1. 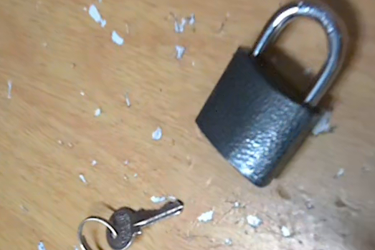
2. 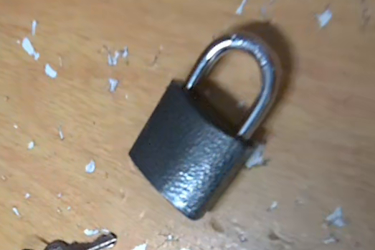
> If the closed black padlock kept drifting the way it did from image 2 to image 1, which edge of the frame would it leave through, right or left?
right
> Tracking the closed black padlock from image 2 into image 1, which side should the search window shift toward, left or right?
right
